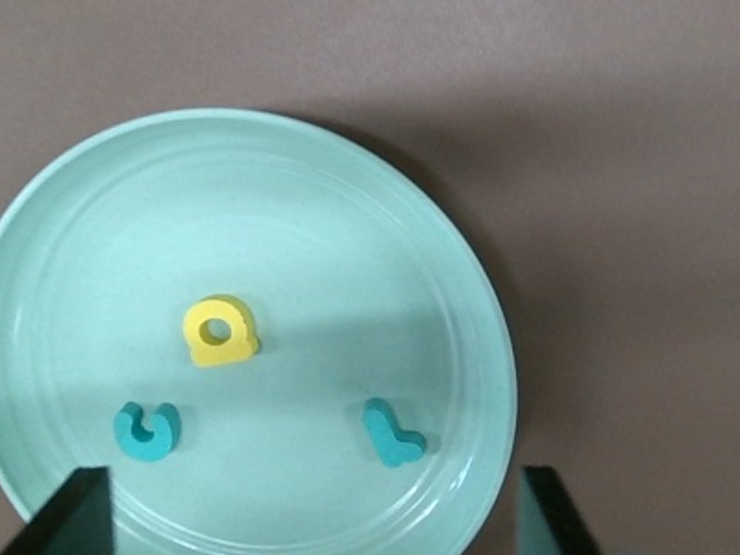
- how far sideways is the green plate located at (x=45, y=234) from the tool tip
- Approximately 104 mm left.
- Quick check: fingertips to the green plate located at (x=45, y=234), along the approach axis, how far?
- Approx. 96 mm.
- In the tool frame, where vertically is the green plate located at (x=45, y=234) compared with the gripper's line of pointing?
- Move 47 mm up.
